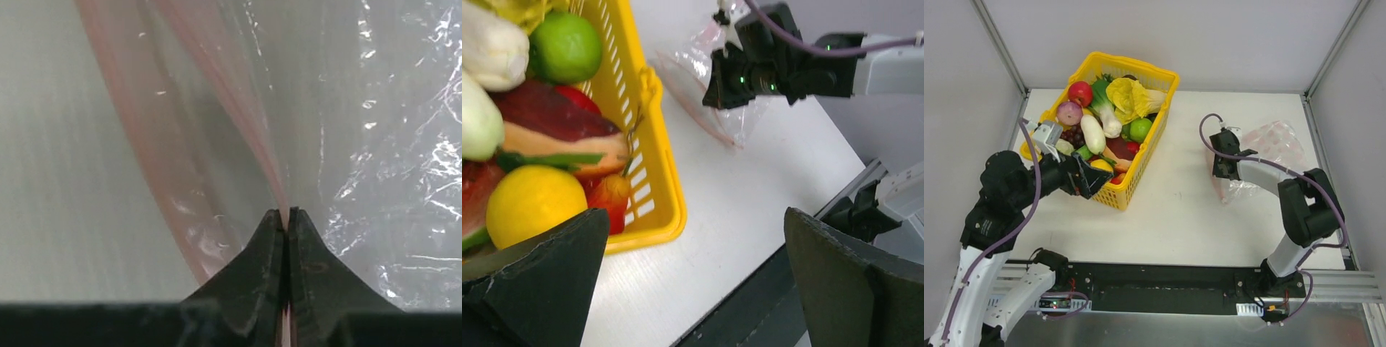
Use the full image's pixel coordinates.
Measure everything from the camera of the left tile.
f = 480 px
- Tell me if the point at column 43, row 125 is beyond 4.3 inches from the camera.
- yes
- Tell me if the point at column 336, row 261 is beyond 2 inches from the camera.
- yes
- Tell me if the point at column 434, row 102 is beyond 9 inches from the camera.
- no
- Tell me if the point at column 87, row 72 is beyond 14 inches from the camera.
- no
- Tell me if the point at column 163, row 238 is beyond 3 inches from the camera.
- yes
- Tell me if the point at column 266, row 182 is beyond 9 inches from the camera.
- no
